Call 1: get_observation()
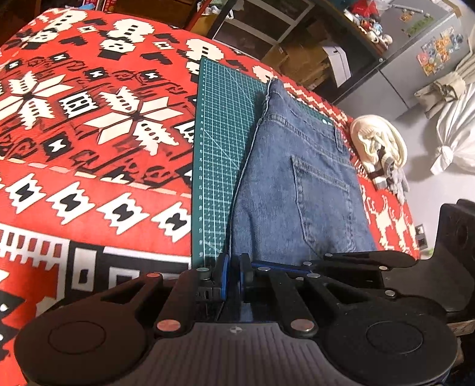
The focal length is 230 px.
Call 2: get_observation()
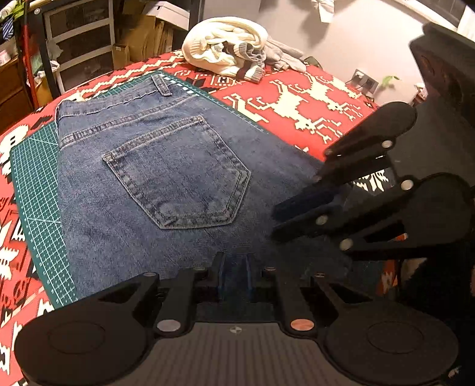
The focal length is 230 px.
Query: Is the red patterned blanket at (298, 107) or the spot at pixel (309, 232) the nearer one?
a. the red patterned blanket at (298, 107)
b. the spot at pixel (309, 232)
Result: b.
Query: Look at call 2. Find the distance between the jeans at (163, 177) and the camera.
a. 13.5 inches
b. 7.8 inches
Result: b.
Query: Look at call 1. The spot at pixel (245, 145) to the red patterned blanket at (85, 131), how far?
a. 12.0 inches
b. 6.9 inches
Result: b.
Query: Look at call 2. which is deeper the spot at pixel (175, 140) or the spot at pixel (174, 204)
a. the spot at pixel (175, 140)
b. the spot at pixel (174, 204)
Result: a.
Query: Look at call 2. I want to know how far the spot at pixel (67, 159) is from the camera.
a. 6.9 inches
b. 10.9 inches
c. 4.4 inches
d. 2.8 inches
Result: a.
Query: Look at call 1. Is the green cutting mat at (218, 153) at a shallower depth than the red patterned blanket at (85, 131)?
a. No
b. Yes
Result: a.
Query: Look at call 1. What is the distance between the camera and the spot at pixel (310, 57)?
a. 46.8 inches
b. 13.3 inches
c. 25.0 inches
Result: a.
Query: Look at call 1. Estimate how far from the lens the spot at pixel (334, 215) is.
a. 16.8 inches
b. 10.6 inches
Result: b.
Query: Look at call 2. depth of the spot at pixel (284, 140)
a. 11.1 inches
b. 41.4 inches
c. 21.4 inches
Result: a.
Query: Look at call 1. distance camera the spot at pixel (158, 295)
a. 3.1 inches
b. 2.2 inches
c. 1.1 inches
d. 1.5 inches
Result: a.
